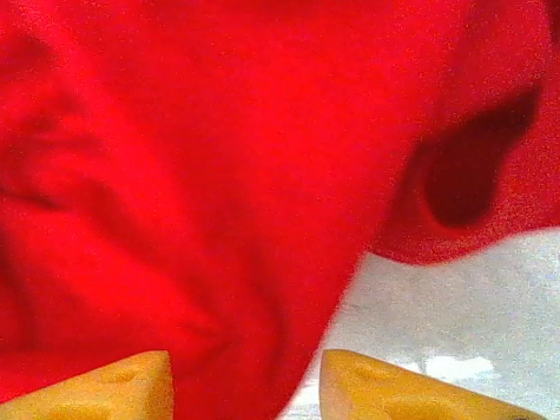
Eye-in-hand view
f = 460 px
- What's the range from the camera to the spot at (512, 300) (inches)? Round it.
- around 5 in
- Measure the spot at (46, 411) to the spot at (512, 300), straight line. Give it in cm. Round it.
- around 11 cm
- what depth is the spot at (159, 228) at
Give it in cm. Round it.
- around 13 cm
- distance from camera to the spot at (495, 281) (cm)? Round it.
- around 13 cm
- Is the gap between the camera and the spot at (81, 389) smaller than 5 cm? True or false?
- false
